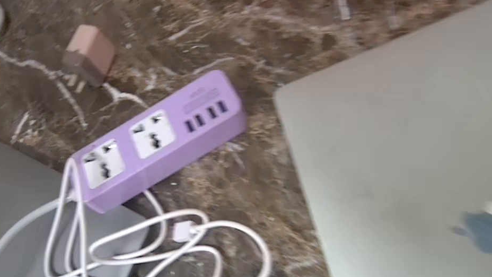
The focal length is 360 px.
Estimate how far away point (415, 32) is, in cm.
28.7
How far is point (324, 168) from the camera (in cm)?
27.8
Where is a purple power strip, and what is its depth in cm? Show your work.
Pixel: (198, 118)
Opposite edges: (81, 188), (237, 95)
Size in the image = √((237 - 81)² + (188 - 95)²) = 182 px
Real size ≈ 15.4 cm
Depth = focal length × real size / size in the image = 360 × 15.4 / 182 = 30.5 cm
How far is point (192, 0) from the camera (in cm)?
38.6
